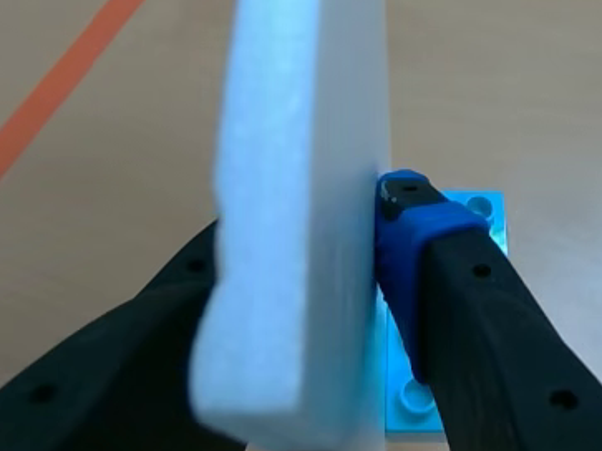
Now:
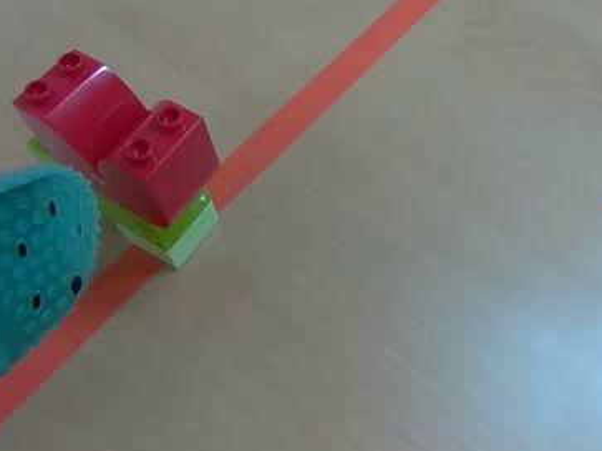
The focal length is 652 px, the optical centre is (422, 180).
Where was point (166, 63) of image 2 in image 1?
out of view
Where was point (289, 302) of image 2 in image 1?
[21, 337]
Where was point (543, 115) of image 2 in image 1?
hidden
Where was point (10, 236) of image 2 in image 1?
out of view
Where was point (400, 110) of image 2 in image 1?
[123, 106]
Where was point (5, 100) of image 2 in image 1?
out of view
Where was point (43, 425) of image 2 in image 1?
out of view
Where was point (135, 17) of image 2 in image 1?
out of view
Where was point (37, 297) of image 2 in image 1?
on the gripper
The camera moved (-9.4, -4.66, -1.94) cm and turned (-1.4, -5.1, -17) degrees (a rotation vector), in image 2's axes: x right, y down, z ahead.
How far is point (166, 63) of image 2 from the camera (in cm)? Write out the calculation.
Match in image 1: out of view, so can't triangulate
Depth by eye ≈ 37.2 cm
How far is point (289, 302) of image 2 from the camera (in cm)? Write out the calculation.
Match in image 1: (21, 337)
Lens distortion: too large to triangulate
Depth by eye ≈ 30.8 cm
